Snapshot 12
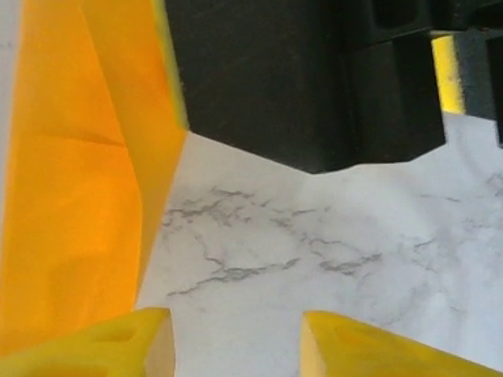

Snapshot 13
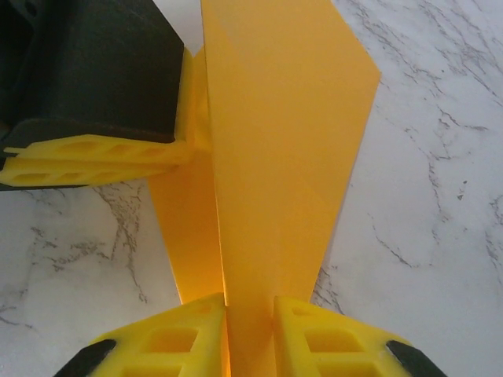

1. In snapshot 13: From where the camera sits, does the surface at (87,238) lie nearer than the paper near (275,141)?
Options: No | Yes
Yes
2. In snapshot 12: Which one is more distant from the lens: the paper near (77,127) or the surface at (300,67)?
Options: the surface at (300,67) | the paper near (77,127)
the paper near (77,127)
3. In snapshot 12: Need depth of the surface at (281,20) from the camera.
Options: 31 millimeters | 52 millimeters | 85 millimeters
85 millimeters
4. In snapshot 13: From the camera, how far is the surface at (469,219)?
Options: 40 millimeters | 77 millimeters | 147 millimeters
147 millimeters
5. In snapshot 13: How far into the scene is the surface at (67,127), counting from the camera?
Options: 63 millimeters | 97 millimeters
63 millimeters
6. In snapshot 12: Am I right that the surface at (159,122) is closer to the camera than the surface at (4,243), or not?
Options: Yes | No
No
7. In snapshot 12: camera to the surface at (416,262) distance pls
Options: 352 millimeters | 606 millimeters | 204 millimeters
204 millimeters
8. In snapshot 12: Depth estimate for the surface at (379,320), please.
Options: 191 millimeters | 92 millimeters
191 millimeters
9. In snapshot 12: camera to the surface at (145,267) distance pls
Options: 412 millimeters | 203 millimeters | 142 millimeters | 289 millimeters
142 millimeters
